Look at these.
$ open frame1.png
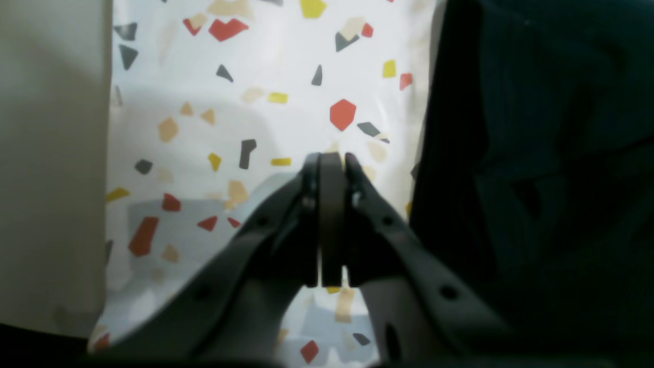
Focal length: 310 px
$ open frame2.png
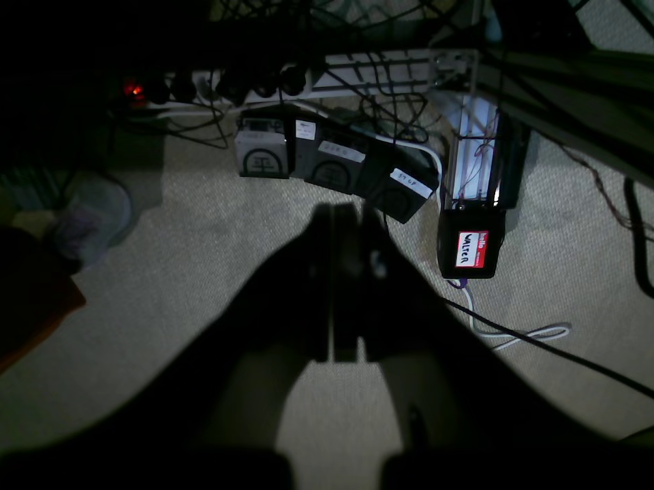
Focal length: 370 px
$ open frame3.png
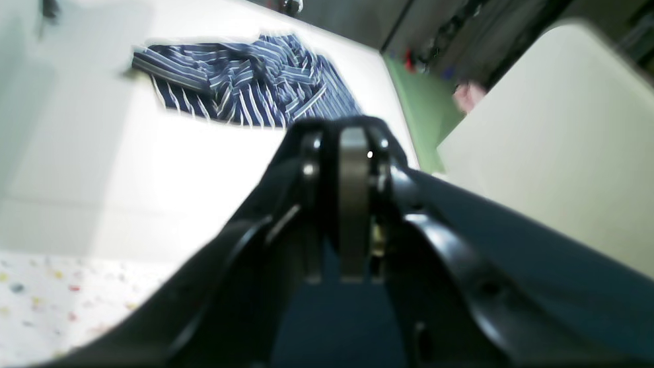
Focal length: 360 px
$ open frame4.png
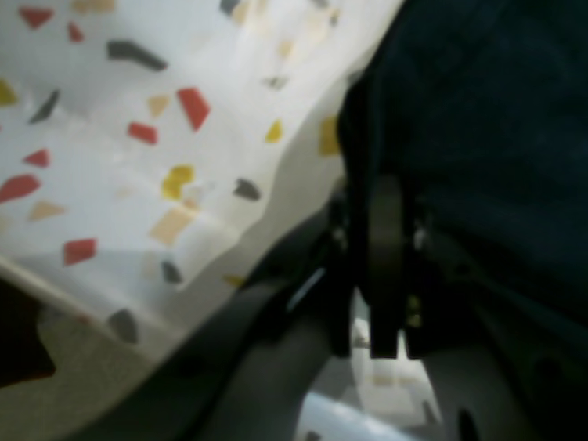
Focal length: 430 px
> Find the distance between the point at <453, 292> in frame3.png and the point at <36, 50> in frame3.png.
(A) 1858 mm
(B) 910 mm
B
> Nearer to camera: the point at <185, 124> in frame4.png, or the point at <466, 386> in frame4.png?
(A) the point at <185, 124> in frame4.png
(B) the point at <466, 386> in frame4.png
B
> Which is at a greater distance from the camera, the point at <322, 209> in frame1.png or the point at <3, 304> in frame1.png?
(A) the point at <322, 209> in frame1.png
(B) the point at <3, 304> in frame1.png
B
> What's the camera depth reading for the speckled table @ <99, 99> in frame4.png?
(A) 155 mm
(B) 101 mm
A
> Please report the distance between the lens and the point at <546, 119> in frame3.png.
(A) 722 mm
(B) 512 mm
A
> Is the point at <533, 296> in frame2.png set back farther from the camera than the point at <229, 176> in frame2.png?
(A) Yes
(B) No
A
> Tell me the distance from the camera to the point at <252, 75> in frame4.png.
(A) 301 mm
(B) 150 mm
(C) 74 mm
B
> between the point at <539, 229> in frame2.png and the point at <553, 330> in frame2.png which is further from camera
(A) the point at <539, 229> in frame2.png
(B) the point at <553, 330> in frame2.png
B
